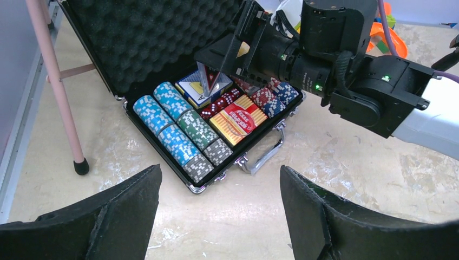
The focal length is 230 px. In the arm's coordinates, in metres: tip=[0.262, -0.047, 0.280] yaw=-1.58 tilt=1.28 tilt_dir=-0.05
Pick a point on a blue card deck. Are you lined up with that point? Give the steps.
Blue card deck: pixel (190, 87)
Spot straight below the gripper: (202, 213)
Gap right in the picture: about -0.035 m
Gap up in the picture: about 0.221 m
Picture right, in the arm's axes = (cos(yaw), sin(yaw)) = (cos(-1.58), sin(-1.58)) = (-0.009, -1.000)
Picture up, in the arm's axes = (-sin(yaw), cos(yaw)) = (1.000, -0.009)
Move = gap right * picture right + gap up * picture up = -0.035 * (-0.009, -1.000) + 0.221 * (1.000, -0.009) = (0.221, 0.033) m
New position = tip + move = (0.262, -0.047) + (0.221, 0.033) = (0.483, -0.014) m
Distance to move = sqrt(0.221^2 + 0.033^2) = 0.223 m
Lined up (within 0.02 m)? 0.223 >= 0.02, so no
